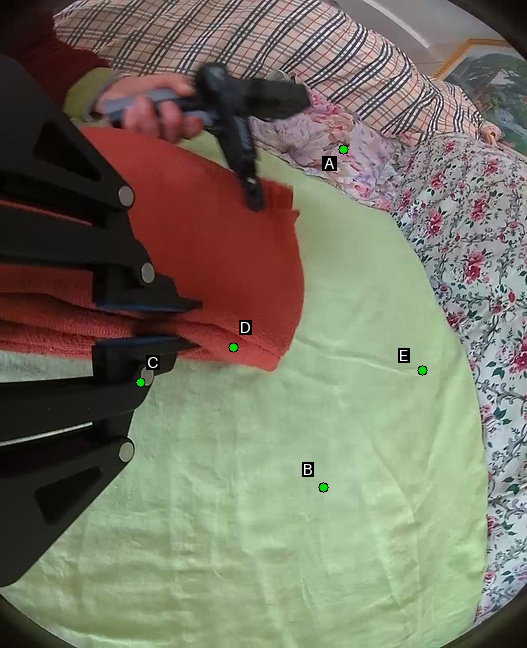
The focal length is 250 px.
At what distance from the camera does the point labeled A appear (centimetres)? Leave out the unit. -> 43.9
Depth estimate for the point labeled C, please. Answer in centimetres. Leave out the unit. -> 7.3
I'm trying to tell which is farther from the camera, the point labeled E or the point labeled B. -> point labeled E
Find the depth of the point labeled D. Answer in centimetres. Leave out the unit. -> 11.1
